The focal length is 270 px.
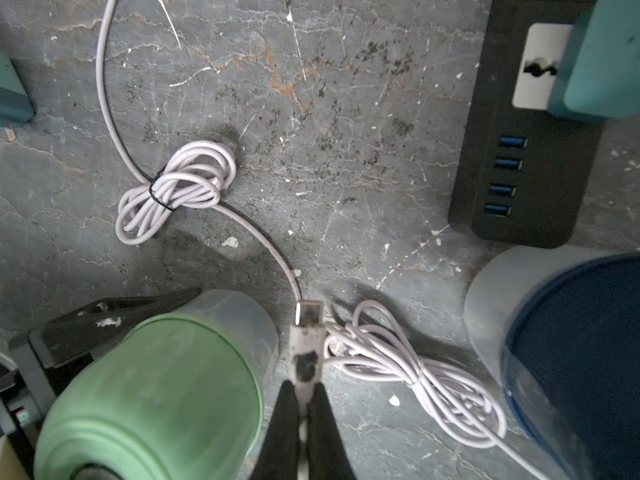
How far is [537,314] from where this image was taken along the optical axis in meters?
0.114

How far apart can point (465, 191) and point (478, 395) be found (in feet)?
0.391

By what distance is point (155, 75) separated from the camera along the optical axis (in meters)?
0.181

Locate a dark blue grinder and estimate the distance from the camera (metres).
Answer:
(611,353), 0.089 metres

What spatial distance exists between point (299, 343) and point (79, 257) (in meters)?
0.236

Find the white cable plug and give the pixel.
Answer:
[305,336]

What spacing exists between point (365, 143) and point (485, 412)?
0.177 metres

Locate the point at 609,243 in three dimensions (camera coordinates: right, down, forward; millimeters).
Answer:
(170, 2, 166)

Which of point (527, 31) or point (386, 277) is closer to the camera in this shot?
point (527, 31)

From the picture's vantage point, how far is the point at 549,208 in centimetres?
13.9

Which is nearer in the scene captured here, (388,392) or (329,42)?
(329,42)

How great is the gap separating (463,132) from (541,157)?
0.043m

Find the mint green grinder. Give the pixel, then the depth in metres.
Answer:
(154, 394), 0.103 metres

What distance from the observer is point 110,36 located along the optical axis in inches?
7.10

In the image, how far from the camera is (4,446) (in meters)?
0.122

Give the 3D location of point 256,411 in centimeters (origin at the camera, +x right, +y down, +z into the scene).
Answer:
(-3.3, 8.2, 13.6)

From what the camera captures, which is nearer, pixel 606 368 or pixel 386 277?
pixel 606 368

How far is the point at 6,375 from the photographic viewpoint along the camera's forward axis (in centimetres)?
13.4

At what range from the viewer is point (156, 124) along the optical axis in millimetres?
186

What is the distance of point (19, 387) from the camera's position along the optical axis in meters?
0.131

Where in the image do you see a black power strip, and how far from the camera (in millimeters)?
(553, 179), 137 millimeters
